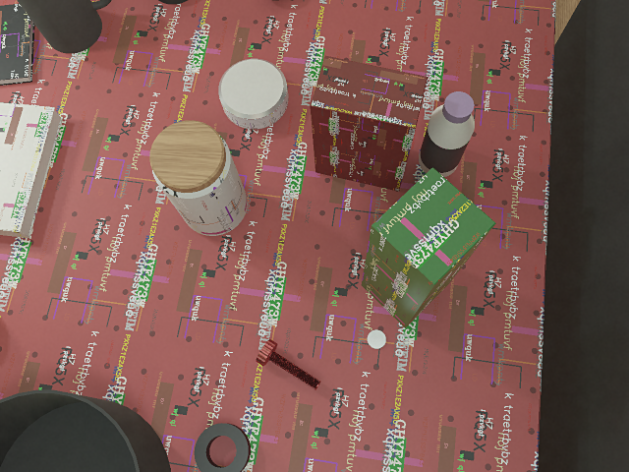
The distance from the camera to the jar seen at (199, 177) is 0.593 m.
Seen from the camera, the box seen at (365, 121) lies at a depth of 0.597 m.
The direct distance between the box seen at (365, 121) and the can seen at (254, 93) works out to 0.205 m.
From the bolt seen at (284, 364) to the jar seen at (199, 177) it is 0.224 m.
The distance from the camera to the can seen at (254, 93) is 0.748 m.
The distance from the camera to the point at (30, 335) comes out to 0.703 m.
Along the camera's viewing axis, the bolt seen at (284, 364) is 0.666 m out.
